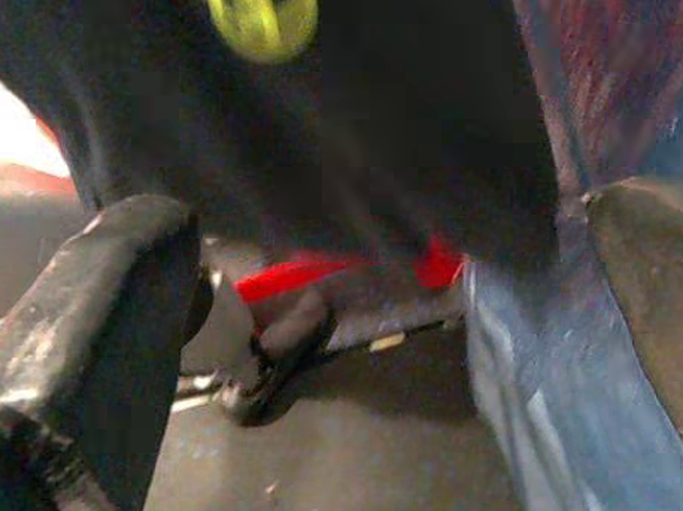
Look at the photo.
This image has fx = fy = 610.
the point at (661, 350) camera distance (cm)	8.1
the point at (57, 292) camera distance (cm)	6.7
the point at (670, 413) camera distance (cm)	8.1
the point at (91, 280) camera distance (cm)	6.8
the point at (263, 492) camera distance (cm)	74.5
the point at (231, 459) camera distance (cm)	77.9
